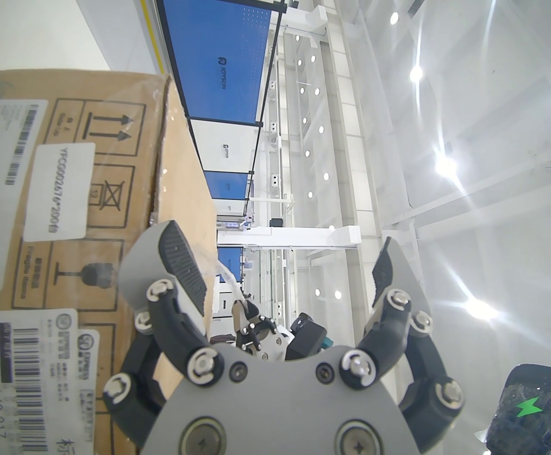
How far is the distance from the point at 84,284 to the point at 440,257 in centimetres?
412.1

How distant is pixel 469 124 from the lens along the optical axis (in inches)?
109.20

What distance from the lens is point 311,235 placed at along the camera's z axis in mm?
5070

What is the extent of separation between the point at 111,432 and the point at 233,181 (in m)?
4.34

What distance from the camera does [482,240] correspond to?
2649 millimetres

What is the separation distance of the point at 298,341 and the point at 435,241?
12.932ft

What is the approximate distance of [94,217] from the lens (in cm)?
13.0

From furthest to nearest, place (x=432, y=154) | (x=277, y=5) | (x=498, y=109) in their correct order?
(x=432, y=154)
(x=498, y=109)
(x=277, y=5)

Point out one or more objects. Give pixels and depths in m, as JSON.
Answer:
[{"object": "white sticker", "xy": [57, 189], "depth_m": 0.128}]

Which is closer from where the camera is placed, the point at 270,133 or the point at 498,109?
the point at 498,109

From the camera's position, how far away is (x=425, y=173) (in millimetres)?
3475

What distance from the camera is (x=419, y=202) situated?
359.4 cm

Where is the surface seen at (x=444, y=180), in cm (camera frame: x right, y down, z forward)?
(258.8, -74.8, 317.9)

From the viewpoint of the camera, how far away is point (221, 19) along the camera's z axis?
5.571 feet

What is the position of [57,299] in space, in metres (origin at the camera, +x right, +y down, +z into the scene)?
(-0.138, 0.044, 0.117)

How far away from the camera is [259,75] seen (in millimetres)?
2217

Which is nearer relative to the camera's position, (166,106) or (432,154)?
(166,106)

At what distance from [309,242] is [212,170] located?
9.006 feet
